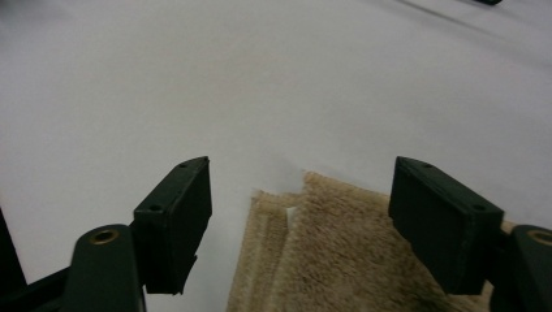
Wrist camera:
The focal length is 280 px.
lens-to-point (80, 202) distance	16.0 cm
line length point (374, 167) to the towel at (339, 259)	5.9 cm
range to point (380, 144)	15.1 cm
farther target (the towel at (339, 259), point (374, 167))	point (374, 167)
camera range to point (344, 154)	15.1 cm
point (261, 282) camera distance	12.4 cm
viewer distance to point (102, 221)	15.2 cm
